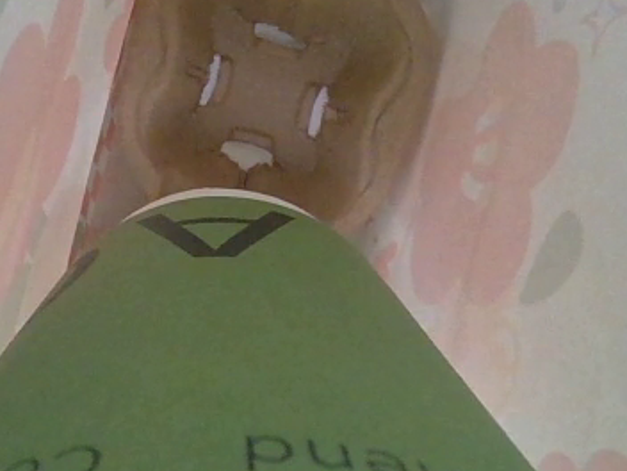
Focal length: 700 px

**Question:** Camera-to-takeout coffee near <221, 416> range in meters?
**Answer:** 0.060

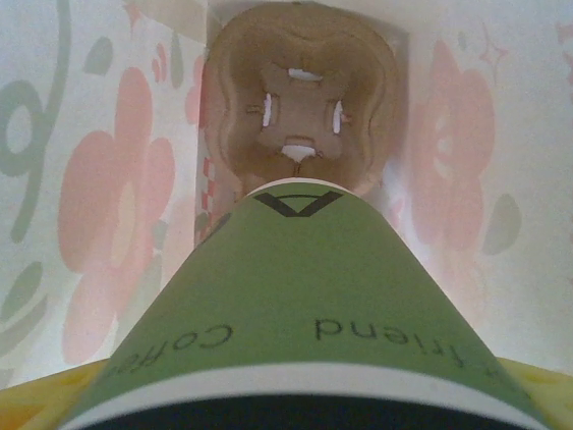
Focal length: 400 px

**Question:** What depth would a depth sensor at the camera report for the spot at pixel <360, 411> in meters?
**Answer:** 0.050

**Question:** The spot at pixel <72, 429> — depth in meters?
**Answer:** 0.052

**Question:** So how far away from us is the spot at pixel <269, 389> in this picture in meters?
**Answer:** 0.050

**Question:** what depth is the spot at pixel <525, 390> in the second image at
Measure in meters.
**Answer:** 0.063

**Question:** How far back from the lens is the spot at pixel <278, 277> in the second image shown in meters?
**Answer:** 0.074

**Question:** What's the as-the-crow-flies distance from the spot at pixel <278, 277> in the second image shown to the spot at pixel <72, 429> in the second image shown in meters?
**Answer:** 0.038

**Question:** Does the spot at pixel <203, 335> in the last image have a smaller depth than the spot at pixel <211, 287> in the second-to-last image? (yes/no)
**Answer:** yes

